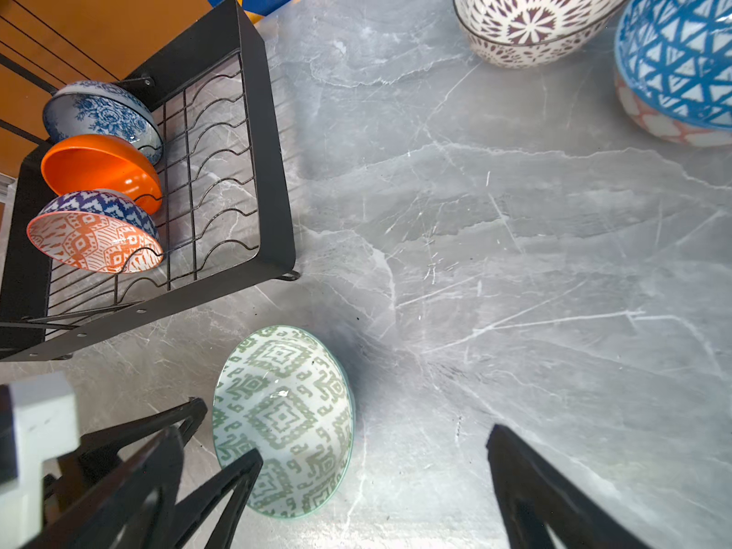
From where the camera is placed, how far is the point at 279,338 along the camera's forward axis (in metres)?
0.245

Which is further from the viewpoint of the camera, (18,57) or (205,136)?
(18,57)

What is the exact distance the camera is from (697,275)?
0.210 metres

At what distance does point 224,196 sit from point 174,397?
211mm

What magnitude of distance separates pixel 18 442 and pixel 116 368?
0.957ft

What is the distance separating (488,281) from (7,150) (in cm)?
86.4

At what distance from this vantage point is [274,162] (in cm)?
27.7

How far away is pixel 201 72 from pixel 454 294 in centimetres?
39.2

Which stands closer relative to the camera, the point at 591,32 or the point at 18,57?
the point at 591,32

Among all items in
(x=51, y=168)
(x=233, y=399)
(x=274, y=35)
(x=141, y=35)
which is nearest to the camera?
(x=233, y=399)

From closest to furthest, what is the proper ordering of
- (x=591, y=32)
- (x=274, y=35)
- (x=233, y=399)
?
(x=591, y=32), (x=233, y=399), (x=274, y=35)

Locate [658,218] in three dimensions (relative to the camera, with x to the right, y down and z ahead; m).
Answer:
(0.187, -0.034, 0.220)

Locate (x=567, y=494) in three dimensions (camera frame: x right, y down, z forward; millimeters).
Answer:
(43, 44, 73)

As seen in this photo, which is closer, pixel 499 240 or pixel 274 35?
pixel 499 240

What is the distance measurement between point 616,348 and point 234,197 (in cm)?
34.0

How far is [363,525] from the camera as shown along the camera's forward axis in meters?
0.239

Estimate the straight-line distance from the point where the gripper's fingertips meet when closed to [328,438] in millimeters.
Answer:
172

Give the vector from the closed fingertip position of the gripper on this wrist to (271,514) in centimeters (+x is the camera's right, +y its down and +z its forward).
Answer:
(-5.3, 10.2, 11.0)

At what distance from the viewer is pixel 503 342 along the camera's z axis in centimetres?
23.3

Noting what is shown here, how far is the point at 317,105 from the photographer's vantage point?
32.8 centimetres

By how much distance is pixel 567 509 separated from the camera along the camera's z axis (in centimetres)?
7.1

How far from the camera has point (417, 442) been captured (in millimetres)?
238

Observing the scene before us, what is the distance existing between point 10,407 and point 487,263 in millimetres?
278

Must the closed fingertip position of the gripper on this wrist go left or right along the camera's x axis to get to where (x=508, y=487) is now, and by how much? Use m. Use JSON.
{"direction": "right", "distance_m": 0.050}

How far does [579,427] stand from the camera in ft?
0.696

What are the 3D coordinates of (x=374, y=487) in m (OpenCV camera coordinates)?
(0.005, 0.152, 0.241)

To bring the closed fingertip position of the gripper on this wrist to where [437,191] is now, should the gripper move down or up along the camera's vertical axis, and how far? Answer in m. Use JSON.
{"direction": "up", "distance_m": 0.115}
